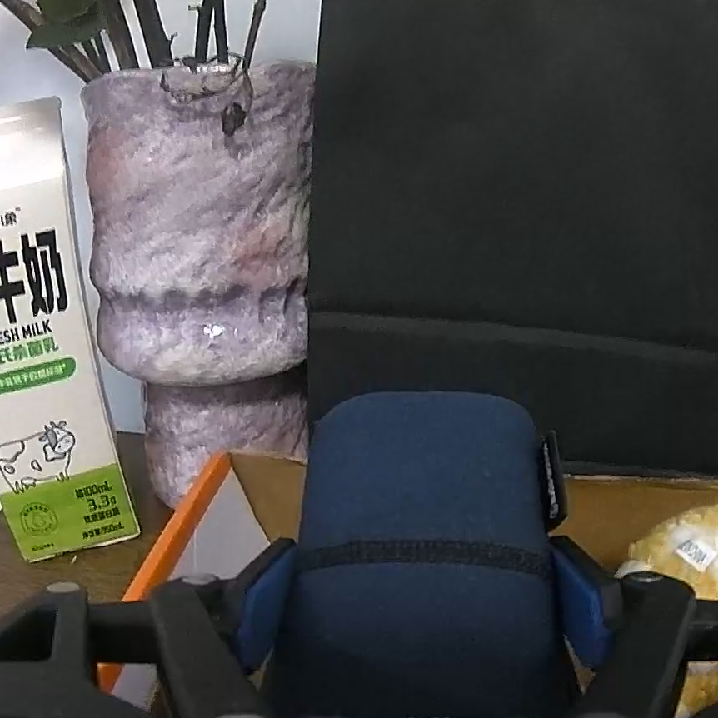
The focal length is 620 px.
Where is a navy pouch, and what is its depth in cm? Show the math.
Pixel: (419, 508)
Opposite edges: (297, 555), (552, 558)
Size in pixels = sqrt((552 - 297)^2 + (558 - 555)^2) = 255 px
Real size: about 5.7 cm
Distance = focal length * real size / size in pixels = 620 * 5.7 / 255 = 13.9 cm
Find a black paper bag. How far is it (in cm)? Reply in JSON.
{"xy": [595, 174], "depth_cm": 23.5}
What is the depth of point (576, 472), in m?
0.281
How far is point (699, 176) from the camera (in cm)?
22.5
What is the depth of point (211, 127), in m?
0.230
